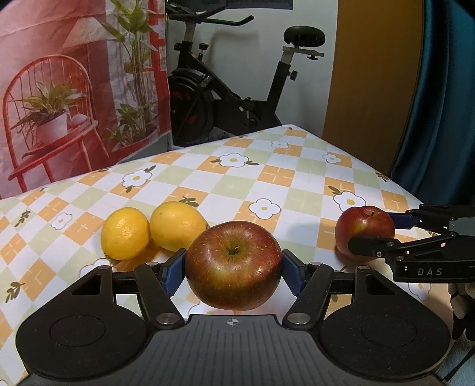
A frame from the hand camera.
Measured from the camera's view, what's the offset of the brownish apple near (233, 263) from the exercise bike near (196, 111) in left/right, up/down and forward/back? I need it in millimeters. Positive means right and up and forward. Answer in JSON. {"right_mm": 220, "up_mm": -574, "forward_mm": -1140}
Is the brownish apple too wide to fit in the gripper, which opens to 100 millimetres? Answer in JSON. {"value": false}
